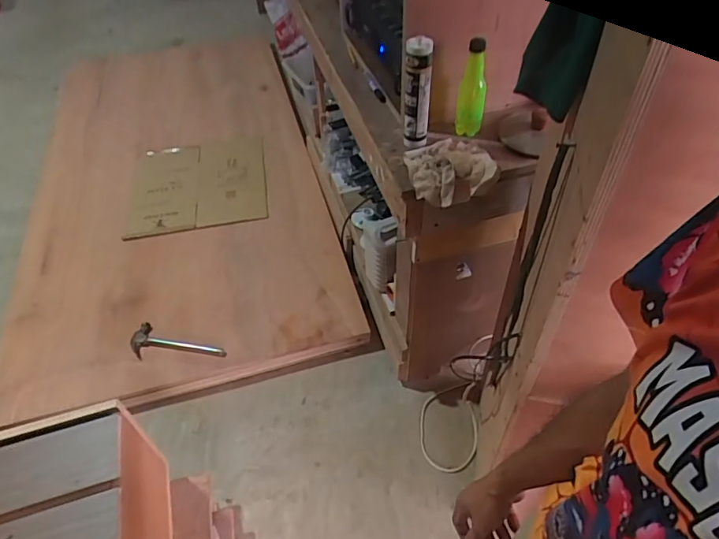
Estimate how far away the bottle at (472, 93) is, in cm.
104.5
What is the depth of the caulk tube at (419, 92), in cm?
100.3
